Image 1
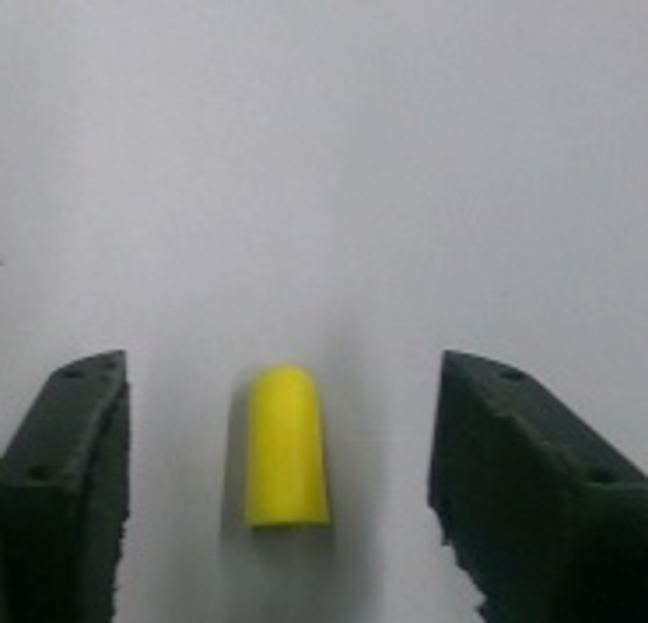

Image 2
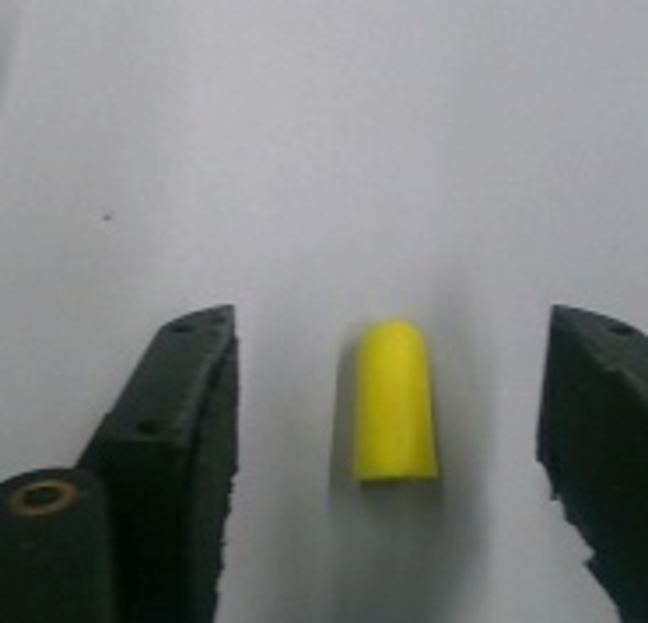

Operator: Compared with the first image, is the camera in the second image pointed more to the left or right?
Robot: left
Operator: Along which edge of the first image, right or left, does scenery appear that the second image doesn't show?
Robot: right
